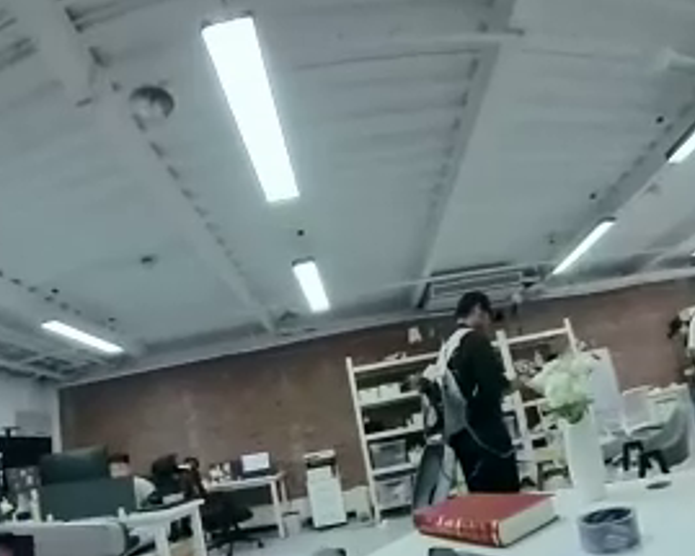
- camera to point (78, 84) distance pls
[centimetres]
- 163.6 cm
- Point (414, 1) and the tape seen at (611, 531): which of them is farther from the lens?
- point (414, 1)
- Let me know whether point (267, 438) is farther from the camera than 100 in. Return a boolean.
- true
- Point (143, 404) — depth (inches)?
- 194.3 in
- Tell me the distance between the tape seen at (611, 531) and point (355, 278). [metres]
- 4.347 m
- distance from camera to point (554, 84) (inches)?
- 92.4 in
